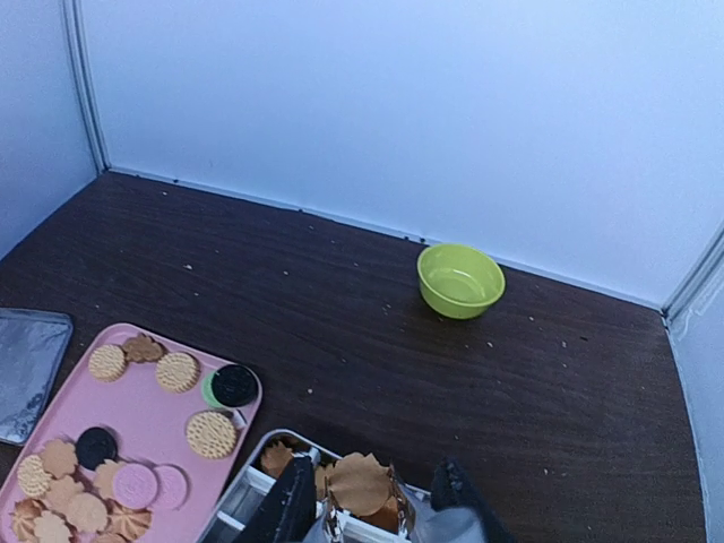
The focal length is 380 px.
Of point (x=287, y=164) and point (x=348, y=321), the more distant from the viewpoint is point (x=287, y=164).
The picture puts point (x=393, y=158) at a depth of 54 cm.
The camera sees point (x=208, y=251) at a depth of 52 cm.
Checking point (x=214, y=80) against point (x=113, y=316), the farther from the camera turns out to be point (x=214, y=80).
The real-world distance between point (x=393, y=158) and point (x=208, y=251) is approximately 30 cm.
